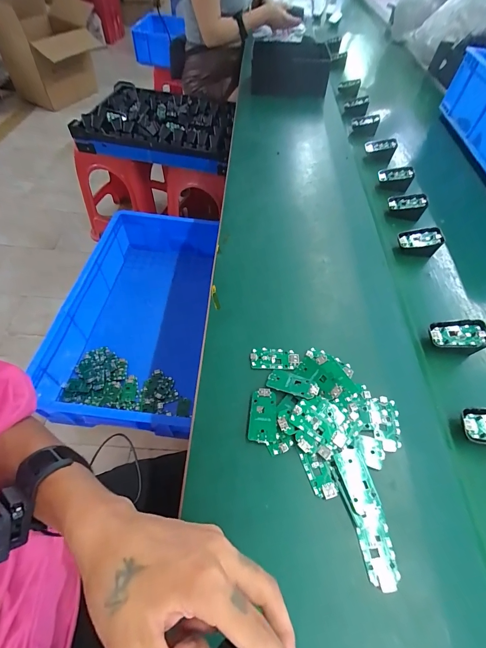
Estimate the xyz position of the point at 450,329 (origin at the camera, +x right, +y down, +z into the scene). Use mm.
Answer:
(298, 8, 441)

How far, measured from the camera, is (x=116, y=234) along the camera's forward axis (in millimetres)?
963

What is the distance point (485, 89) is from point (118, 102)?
1290 millimetres

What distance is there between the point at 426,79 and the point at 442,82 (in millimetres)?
83

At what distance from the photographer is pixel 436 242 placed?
54.5 centimetres

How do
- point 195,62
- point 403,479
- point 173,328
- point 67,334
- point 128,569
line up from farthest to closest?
point 195,62, point 173,328, point 67,334, point 403,479, point 128,569

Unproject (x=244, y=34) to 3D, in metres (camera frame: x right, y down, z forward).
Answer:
(0.004, -1.005, 1.069)

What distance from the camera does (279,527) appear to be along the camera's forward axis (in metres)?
0.318

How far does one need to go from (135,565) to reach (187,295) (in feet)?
2.965

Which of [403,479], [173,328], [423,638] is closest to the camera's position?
[423,638]

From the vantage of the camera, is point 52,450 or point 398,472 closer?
point 52,450

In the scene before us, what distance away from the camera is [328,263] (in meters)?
0.537

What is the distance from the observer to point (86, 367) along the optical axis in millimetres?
798

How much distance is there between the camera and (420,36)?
125.3 cm

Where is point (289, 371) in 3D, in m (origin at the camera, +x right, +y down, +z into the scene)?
(0.062, 0.063, 0.408)

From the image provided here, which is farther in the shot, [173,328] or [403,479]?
[173,328]

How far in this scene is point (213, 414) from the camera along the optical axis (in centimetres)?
37.1

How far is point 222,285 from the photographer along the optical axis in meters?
0.494

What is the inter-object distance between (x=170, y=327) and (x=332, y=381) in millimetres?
717

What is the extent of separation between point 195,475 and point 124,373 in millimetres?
529

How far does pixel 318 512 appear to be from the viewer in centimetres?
32.0

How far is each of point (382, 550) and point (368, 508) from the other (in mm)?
35

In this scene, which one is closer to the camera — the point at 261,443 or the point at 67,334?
the point at 261,443
